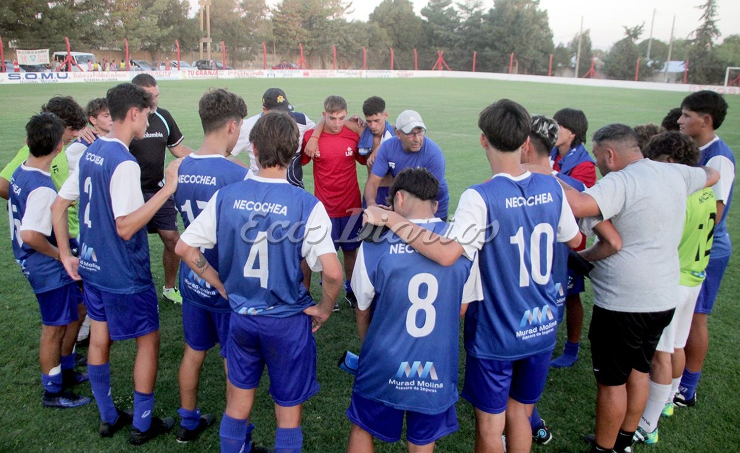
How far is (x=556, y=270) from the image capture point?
322cm

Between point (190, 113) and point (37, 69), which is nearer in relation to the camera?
point (190, 113)

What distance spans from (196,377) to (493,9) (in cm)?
7532

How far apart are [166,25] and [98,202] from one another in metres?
70.5

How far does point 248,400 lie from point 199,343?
2.13 ft

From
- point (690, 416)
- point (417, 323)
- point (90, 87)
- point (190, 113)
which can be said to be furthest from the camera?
point (90, 87)

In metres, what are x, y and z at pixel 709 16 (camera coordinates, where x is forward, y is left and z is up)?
(64.75, -41.15, 25.56)

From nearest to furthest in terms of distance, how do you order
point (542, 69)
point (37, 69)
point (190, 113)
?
point (190, 113) < point (37, 69) < point (542, 69)

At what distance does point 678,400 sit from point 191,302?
3.75m

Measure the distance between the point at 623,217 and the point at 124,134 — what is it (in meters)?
3.16

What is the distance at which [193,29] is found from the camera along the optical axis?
2586 inches

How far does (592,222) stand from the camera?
3.21 meters

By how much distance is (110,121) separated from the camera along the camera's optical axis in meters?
4.99

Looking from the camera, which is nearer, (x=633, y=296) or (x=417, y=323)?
(x=417, y=323)

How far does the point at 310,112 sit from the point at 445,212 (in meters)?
16.1

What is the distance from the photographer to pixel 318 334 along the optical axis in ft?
17.3

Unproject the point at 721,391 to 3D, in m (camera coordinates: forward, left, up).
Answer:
(4.33, -2.85, -1.34)

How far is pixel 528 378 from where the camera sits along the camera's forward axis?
10.1 feet

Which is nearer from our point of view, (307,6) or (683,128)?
(683,128)

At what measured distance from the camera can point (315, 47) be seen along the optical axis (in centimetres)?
6919

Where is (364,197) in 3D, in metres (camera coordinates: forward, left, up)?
(5.51, 0.05, 0.30)

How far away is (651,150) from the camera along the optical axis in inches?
147

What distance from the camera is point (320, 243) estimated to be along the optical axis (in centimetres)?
284
